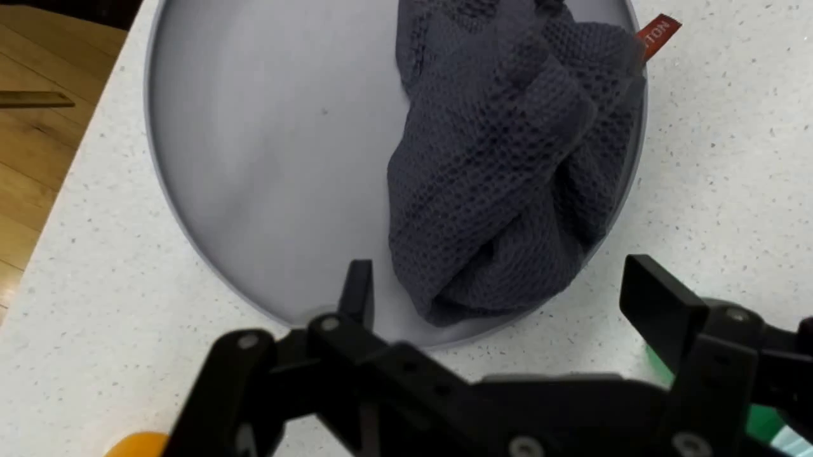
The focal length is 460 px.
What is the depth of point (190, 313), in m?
0.29
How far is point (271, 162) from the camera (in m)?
0.26
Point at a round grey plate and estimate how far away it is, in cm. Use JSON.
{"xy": [277, 105], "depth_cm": 25.3}
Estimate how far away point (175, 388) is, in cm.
30.0
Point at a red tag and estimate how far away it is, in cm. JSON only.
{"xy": [658, 30], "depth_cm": 22.7}
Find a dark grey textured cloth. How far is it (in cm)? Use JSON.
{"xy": [523, 81], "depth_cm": 16.8}
